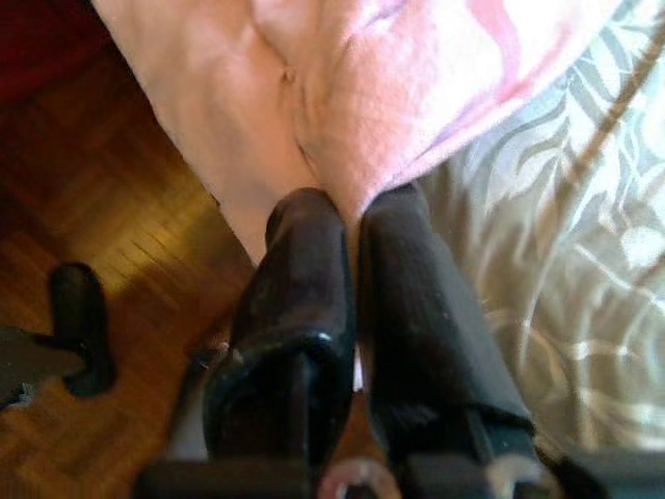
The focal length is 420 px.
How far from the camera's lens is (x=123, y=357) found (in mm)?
653

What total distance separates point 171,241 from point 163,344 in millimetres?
164

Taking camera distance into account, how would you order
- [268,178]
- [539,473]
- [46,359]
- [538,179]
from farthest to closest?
[46,359] > [538,179] > [268,178] > [539,473]

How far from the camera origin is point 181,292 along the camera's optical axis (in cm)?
66.3

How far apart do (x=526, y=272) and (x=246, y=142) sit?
20.6 centimetres

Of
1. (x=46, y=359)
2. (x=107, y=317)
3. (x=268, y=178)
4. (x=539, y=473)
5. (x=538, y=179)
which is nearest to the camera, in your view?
(x=539, y=473)

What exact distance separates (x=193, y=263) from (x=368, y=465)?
25.46 inches

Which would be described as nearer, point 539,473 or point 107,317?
point 539,473

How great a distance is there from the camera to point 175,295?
66.2 centimetres

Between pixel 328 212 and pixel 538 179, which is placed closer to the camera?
pixel 328 212

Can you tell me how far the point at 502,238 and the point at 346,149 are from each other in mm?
199

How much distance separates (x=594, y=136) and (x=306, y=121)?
0.737 feet

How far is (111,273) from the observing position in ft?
2.150

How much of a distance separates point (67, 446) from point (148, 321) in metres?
0.227

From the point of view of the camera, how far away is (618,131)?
9.53 inches

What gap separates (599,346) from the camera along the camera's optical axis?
0.266m

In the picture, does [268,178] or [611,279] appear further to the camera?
[611,279]

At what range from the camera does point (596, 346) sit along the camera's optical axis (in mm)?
266

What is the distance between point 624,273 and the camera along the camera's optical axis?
0.255 metres

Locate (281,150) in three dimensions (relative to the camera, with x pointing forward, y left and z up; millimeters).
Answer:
(100, 12, 23)

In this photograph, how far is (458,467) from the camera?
56 mm

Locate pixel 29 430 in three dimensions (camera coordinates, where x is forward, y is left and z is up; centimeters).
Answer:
(63.9, 46.2, -28.4)

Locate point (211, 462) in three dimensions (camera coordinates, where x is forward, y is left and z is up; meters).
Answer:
(0.053, 0.015, -0.028)
